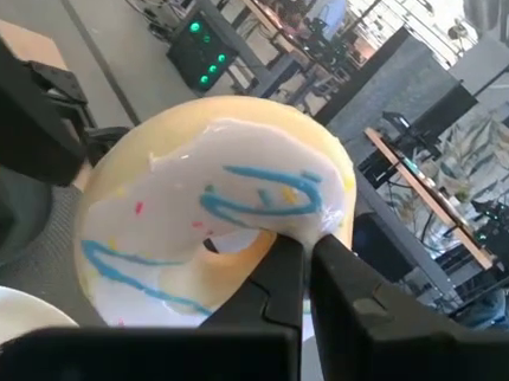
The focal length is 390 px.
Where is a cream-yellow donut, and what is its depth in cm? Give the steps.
Position in the image: (213, 228)
Edges: (77, 271), (336, 138)
Apparent size = √((336 - 77)² + (271 - 138)²) = 291 px
Real size ≈ 8.0 cm
Distance = focal length · real size / apparent size = 390 · 8.0 / 291 = 10.7 cm
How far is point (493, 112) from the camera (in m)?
3.506
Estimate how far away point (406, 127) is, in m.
3.615
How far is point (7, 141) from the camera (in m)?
0.093
